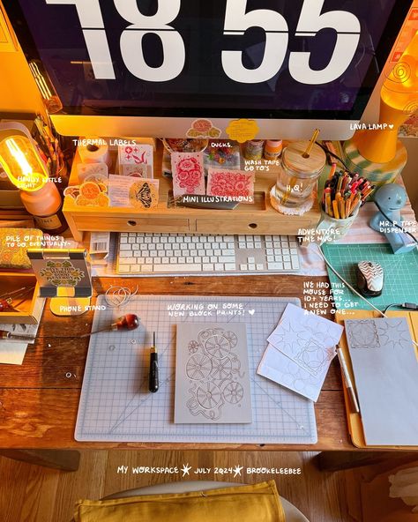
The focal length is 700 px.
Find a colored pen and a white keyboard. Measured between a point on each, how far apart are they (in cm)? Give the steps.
Colored pen: at (347, 381), depth ≈ 138.4 cm
White keyboard: at (206, 255), depth ≈ 152.4 cm
Offset across the image ≈ 37.5 cm
Depth offset = 152.4 − 138.4 = 14.0 cm
Straight-line distance = √(offset across the image² + depth offset²) = √(37.5² + 14.0²) = 40.0 cm
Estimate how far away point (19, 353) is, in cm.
141.0
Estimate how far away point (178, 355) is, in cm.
141.2
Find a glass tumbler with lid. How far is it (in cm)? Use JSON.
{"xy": [298, 174], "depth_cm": 142.3}
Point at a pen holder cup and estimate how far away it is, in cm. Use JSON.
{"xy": [333, 227], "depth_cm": 150.6}
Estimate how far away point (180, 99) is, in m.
1.36
